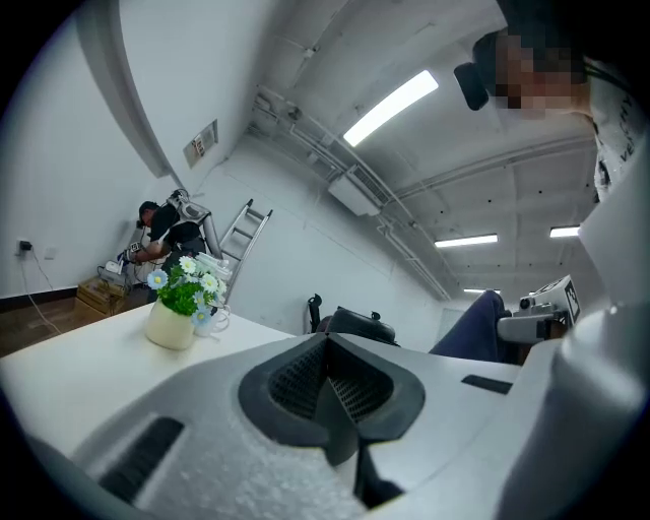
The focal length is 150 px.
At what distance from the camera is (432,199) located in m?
2.778

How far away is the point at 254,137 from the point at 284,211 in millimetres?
1607

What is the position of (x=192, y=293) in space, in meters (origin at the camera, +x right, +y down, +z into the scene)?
(-0.240, 0.062, 0.223)

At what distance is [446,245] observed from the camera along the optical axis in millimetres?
2779

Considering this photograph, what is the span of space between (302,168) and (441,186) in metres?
2.652

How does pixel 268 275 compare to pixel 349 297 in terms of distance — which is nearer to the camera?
pixel 268 275

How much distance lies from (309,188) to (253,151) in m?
1.266

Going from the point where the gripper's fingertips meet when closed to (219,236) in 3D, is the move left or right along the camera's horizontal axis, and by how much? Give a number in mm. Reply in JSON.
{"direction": "left", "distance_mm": 1620}

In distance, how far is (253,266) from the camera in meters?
2.341

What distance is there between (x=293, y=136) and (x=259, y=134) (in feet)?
2.150

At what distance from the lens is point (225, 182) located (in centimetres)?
209.4

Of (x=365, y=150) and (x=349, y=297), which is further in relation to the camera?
(x=349, y=297)

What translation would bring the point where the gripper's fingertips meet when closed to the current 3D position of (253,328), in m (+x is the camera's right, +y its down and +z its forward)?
(-0.311, 0.241, 0.469)

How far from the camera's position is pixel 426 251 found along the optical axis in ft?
14.316

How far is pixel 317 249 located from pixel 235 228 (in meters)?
1.500

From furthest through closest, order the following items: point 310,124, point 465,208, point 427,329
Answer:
point 427,329
point 465,208
point 310,124

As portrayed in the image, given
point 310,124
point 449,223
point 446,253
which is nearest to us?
point 310,124

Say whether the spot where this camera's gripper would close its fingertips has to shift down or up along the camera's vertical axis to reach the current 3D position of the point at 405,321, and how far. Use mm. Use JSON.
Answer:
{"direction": "down", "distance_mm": 1951}

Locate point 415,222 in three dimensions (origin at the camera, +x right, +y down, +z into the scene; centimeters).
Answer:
(177.4, -70.7, 272.3)

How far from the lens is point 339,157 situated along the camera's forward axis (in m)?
2.641

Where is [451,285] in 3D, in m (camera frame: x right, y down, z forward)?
(5.227, 1.127, 5.285)

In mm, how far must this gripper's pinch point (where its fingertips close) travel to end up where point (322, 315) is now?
3033

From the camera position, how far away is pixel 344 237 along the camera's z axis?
3.283m

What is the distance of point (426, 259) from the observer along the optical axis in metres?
4.338

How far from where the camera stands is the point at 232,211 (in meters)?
2.163

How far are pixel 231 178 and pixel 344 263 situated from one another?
2.684m

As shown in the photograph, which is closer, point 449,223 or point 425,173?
point 425,173
